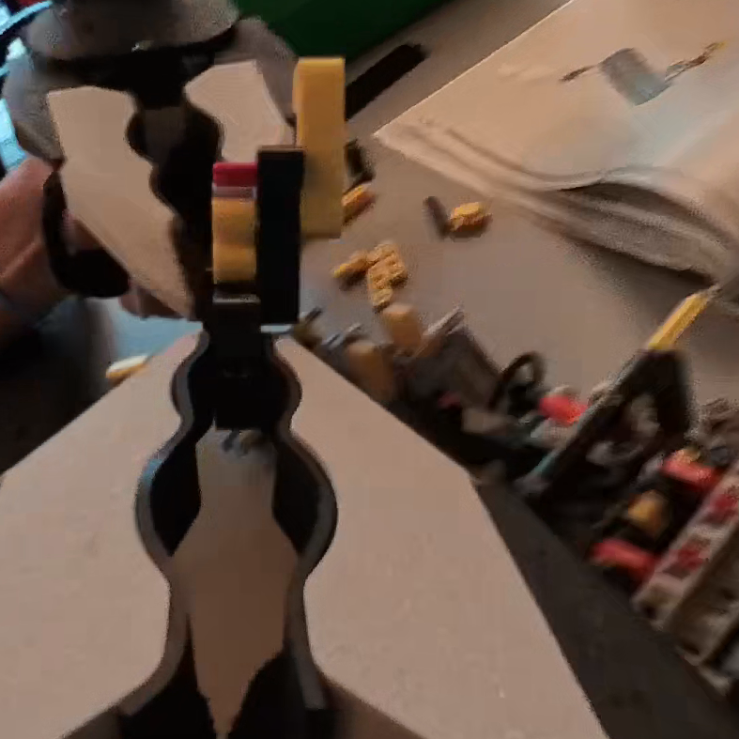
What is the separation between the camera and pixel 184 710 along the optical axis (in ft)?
0.748

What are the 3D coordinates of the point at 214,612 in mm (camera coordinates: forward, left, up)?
(254, 56, -86)

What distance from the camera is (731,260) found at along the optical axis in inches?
10.27

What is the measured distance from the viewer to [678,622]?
0.595 feet

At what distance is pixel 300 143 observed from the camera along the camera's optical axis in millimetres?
137

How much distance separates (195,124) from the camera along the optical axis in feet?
0.759

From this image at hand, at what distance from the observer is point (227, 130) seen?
21.9cm

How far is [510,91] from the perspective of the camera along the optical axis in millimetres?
438

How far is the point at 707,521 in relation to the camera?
192mm

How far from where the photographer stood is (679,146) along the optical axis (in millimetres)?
286

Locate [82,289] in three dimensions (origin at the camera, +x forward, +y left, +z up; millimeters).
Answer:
(251, 101, 27)
